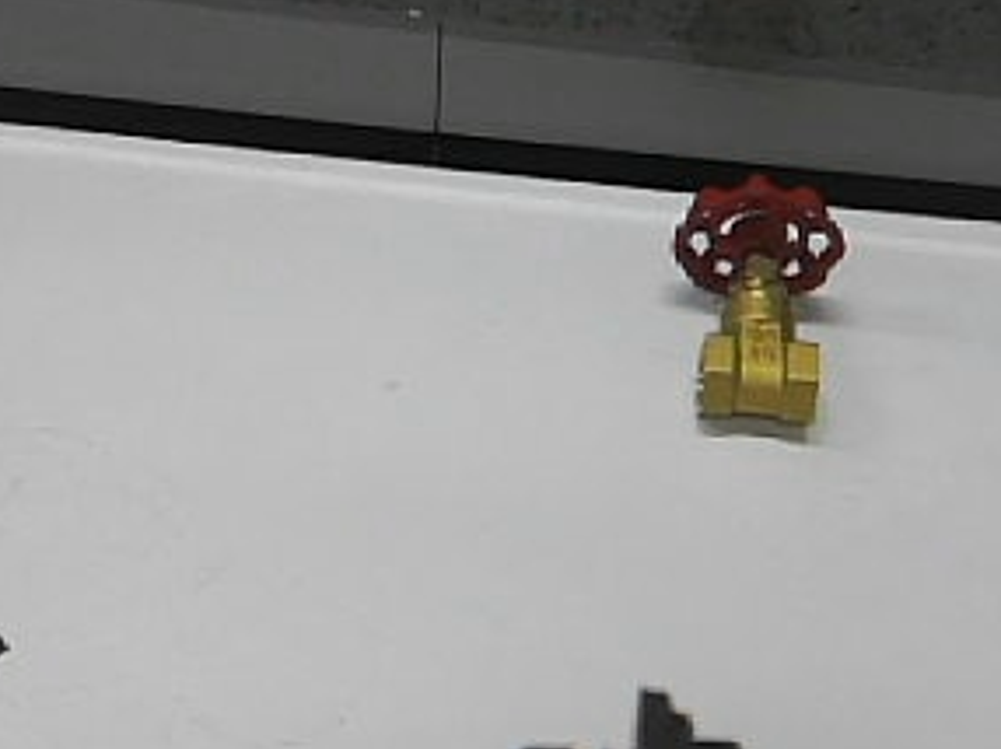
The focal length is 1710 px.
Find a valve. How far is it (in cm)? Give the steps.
Location: (754, 243)
Edge pixels: (741, 415), (766, 178)
Span in the image = √((766 − 741)² + (415 − 178)²) = 238 px
Physical span ≈ 7.4 cm
Distance = focal length × physical span ÷ span in the image = 1710 × 7.4 ÷ 238 = 53.2 cm
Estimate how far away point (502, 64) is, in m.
0.570
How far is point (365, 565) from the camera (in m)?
0.450
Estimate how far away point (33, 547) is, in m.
0.444
